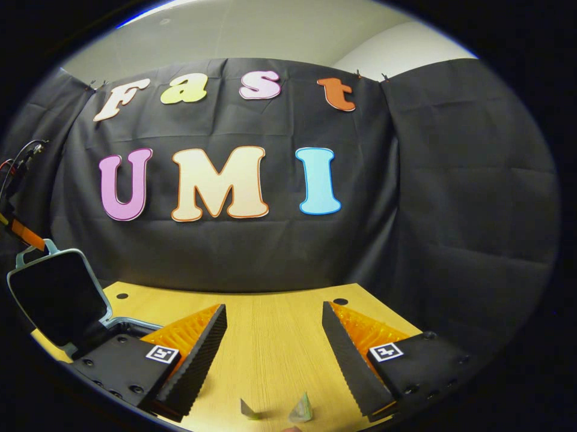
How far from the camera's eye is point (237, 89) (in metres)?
0.693

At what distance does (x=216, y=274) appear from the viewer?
675 millimetres

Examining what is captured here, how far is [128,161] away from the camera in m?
0.555

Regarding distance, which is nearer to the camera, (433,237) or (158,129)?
(158,129)

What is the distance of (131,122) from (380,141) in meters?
1.218

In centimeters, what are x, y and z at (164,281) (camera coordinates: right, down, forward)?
(-49.9, 29.9, 62.0)

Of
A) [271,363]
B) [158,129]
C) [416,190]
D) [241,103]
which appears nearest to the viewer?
[271,363]

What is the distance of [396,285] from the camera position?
85.9 cm

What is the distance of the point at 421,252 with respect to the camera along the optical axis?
0.753m

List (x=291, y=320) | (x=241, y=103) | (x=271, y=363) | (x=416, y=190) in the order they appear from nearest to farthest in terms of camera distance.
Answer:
1. (x=271, y=363)
2. (x=291, y=320)
3. (x=241, y=103)
4. (x=416, y=190)

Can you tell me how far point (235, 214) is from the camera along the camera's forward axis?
689 mm

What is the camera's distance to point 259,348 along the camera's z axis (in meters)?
0.390

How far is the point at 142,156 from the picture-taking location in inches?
22.05

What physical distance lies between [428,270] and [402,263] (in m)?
0.161

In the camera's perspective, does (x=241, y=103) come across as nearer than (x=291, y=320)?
No

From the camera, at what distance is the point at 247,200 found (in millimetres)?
700

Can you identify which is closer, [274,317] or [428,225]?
[274,317]

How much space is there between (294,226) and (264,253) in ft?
0.540

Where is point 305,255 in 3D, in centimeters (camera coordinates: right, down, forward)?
(7.0, 18.0, 75.2)

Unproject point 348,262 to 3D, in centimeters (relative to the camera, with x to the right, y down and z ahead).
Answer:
(27.8, 23.8, 82.5)

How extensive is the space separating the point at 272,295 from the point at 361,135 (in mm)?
928

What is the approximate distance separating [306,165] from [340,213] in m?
0.261

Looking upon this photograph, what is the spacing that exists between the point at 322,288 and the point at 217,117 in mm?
943
